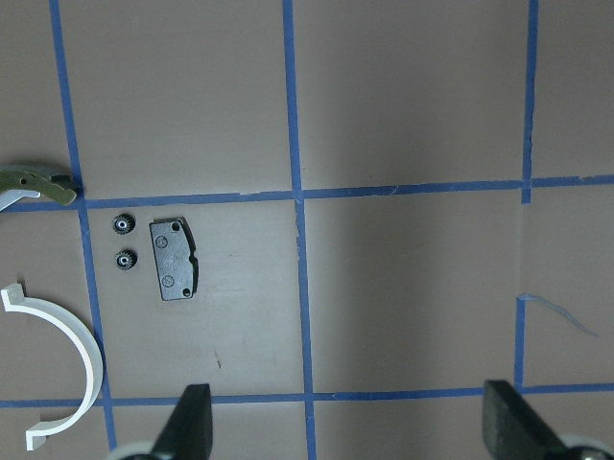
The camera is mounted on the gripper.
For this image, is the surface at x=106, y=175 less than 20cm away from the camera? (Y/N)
N
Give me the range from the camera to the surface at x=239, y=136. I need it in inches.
18.6
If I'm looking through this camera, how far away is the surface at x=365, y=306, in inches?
19.6
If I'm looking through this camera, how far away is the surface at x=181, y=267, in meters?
0.489
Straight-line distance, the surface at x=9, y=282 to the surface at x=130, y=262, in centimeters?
14.9
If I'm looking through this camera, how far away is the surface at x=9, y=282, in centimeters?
50.8
